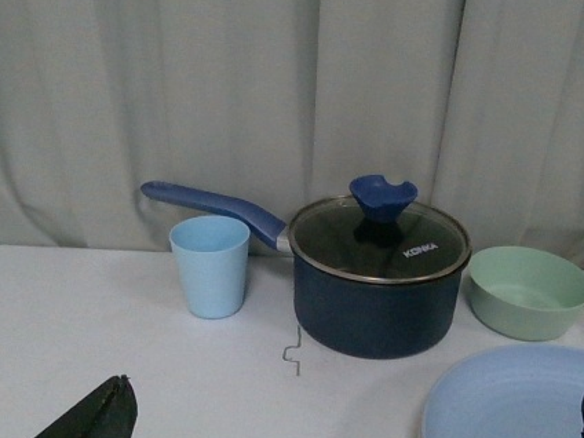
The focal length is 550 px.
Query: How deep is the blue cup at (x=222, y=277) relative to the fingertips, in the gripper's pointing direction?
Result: Roughly 0.367 metres ahead of the tips.
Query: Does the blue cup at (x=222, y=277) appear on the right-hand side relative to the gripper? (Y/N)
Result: N
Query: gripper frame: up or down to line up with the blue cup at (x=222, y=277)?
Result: It's down.
